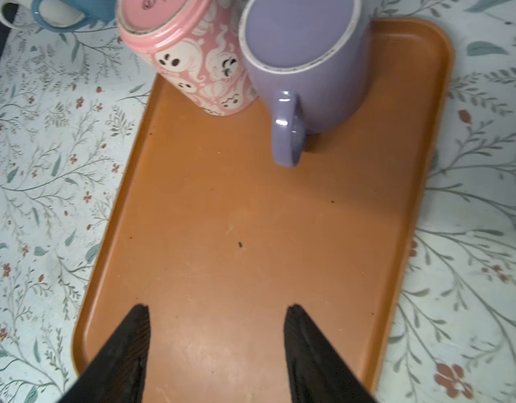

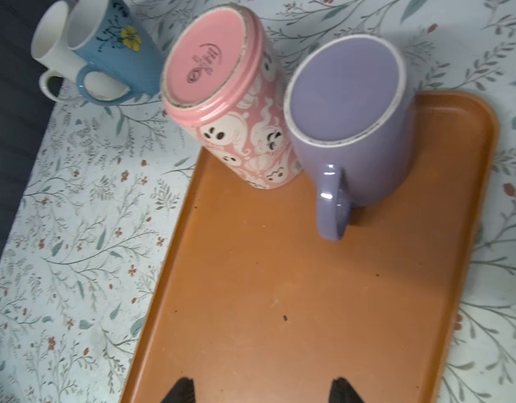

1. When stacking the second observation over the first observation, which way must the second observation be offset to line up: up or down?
up
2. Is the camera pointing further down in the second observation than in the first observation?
no
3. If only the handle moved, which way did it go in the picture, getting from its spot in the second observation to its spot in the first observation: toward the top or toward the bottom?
toward the top
